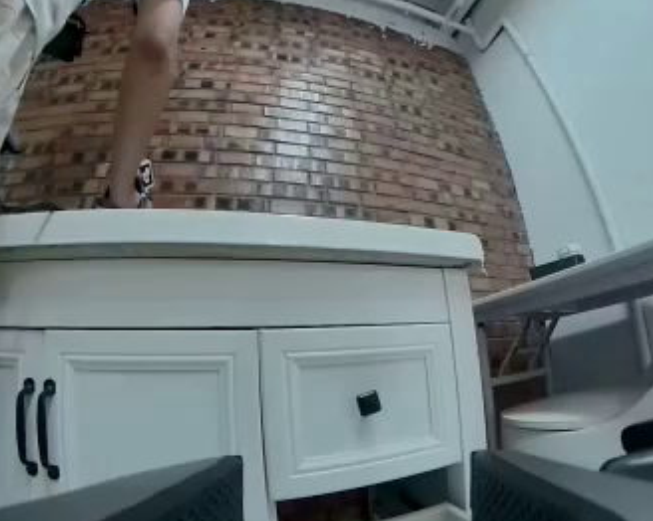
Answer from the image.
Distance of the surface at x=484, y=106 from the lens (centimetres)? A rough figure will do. 150 centimeters
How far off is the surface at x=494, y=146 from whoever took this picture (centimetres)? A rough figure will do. 138 centimeters
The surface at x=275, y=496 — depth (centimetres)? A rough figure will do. 30 centimeters
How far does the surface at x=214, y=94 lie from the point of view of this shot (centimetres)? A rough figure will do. 112 centimeters
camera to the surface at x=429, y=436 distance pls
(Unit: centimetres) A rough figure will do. 37 centimeters
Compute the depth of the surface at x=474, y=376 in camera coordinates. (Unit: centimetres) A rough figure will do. 42 centimeters
